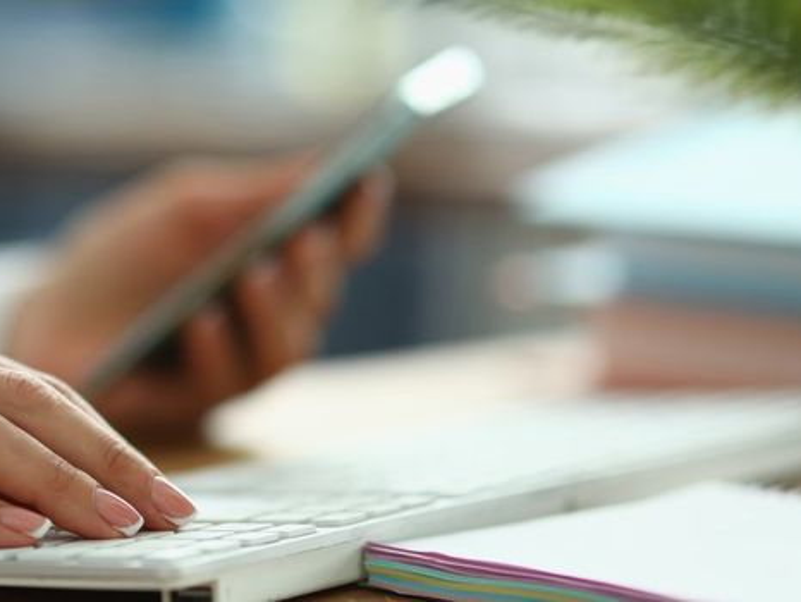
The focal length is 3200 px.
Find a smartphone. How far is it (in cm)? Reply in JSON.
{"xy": [298, 207], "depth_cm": 92.3}
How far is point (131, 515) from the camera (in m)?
0.661
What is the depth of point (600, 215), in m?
1.054
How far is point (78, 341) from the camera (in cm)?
101.9
